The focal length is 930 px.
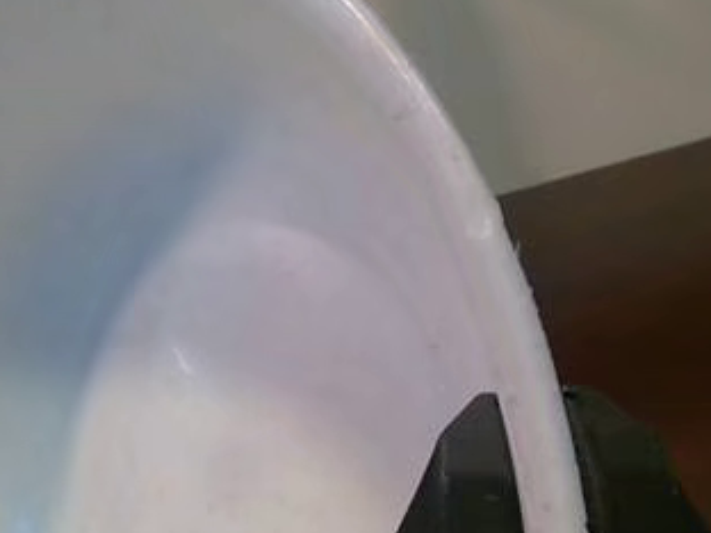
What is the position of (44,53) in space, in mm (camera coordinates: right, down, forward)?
(-41, -28, 128)

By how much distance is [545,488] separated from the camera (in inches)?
2.79

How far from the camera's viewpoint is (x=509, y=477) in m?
0.076

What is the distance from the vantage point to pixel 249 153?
0.407ft

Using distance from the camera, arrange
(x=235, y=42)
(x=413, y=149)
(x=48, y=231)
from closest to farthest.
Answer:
(x=413, y=149), (x=235, y=42), (x=48, y=231)

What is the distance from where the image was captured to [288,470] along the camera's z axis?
0.422 ft

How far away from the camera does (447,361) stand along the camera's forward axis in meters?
0.110

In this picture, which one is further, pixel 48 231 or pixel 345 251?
pixel 48 231

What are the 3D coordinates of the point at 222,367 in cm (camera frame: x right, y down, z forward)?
(-1.9, 1.5, 13.6)

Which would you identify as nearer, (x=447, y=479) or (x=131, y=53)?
(x=447, y=479)

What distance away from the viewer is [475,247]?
0.245 feet

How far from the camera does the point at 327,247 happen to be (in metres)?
0.122

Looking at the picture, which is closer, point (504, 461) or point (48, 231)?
point (504, 461)

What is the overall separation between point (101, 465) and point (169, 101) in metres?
0.062

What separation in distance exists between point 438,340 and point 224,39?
1.73 inches

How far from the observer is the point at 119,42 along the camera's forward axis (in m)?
0.122

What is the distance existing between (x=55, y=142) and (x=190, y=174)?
0.073 ft

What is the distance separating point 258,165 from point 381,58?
5.0 centimetres

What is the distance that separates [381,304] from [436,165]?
4.6 centimetres

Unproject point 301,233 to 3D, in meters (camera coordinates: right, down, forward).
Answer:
(-0.007, -0.004, 0.125)

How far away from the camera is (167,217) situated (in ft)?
0.450

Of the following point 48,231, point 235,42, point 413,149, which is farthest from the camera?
point 48,231
